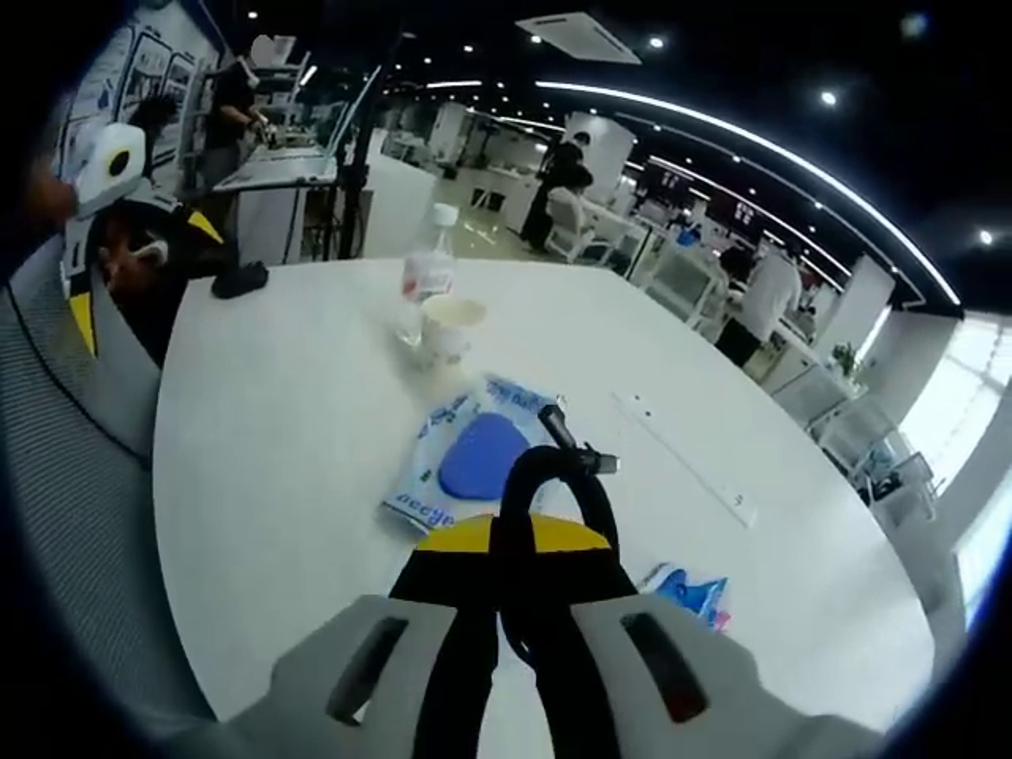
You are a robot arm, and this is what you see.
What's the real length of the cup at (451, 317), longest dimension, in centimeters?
7.9 cm

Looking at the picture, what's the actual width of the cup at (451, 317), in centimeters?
5.3 cm

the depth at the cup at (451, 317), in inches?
13.7 in

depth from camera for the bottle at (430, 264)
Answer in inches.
14.1 in

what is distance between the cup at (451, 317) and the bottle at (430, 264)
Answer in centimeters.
7.0 cm

